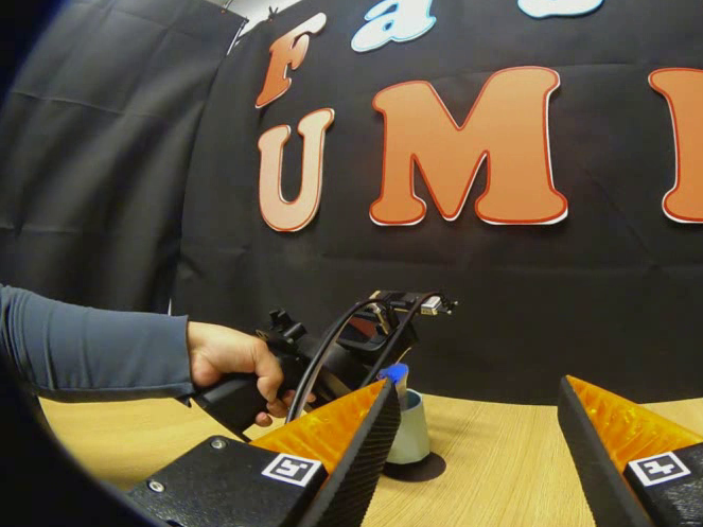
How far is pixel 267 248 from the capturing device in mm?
879

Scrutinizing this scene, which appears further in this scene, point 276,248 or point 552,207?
point 276,248

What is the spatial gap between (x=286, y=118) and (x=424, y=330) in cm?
69.8

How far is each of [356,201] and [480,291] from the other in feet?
1.03

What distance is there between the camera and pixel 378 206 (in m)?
0.64

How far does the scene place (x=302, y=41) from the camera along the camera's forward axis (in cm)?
85.3

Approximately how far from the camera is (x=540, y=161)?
0.43m

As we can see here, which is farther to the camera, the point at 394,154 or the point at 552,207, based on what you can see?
the point at 394,154

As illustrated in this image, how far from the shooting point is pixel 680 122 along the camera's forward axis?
273mm

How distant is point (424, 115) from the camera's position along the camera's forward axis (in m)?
0.56

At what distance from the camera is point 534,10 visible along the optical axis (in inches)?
15.93

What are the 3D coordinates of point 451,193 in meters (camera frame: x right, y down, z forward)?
(0.162, -0.132, 0.535)

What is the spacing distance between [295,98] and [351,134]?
29.4 centimetres

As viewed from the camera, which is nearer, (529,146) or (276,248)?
(529,146)

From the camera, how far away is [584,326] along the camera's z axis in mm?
419

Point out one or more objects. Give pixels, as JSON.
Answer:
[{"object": "cup", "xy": [410, 429]}]

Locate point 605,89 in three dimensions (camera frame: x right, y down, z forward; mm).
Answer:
(364, -310, 345)

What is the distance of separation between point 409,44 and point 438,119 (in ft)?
0.85
